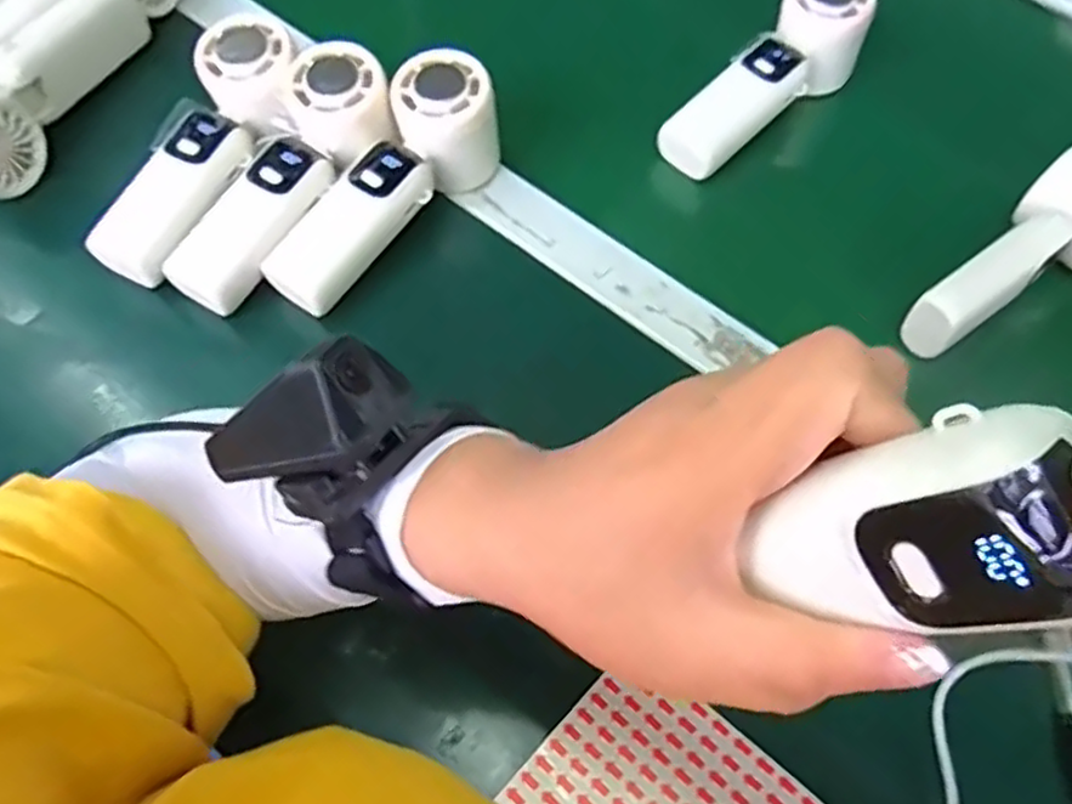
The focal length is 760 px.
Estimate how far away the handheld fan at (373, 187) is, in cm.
44.5
